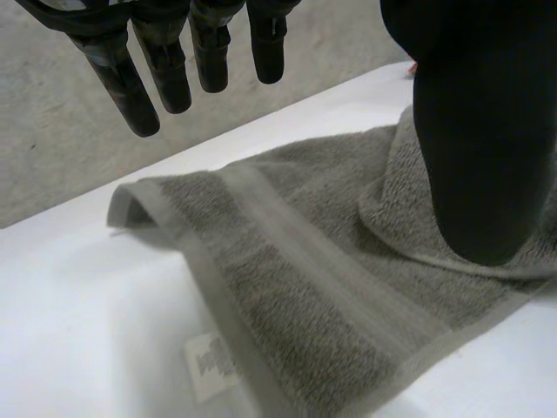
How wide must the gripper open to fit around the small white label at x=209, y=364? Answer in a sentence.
From the image, the width of the small white label at x=209, y=364 is estimated at 1.0 in.
